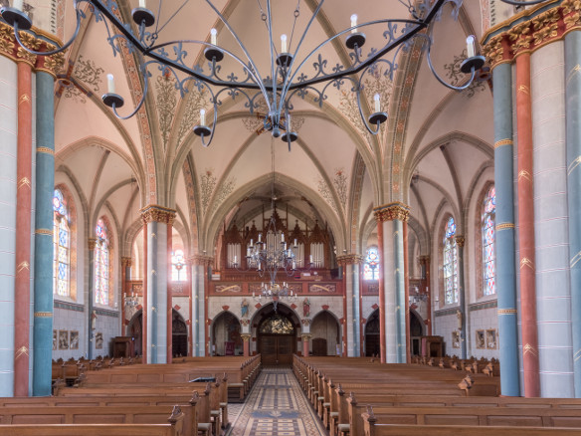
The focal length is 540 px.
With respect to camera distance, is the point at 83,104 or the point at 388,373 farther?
the point at 83,104

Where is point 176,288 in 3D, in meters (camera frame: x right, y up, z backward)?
(-6.55, -4.03, -30.66)

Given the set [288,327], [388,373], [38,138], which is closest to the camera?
[38,138]

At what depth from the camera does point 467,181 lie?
23796 mm

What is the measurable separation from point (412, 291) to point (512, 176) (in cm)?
2376

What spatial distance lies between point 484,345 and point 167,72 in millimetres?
20397

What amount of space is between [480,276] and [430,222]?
20.3 feet

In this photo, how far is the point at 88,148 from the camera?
72.3 ft

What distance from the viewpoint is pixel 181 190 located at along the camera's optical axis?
2592 cm

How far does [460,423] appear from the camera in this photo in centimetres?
559

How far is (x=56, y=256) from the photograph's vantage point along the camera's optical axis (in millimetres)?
22283

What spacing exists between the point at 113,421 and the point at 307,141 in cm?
1917

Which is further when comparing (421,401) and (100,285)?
(100,285)

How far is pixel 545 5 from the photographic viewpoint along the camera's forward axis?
770 centimetres

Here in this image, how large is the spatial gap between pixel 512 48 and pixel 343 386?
5.93m

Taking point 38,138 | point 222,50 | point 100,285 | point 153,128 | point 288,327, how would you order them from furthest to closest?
1. point 288,327
2. point 100,285
3. point 153,128
4. point 38,138
5. point 222,50

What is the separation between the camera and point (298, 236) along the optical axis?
33179 mm

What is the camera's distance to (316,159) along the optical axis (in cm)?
2459

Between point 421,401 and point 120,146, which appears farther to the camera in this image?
point 120,146

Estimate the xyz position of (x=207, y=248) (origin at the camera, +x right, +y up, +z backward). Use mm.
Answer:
(-4196, -1534, -27032)

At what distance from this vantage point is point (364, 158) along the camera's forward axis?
18.3 m

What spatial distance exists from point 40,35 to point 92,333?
19301 millimetres

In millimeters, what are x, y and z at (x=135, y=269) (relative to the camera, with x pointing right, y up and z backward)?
(-9566, -3168, -32931)
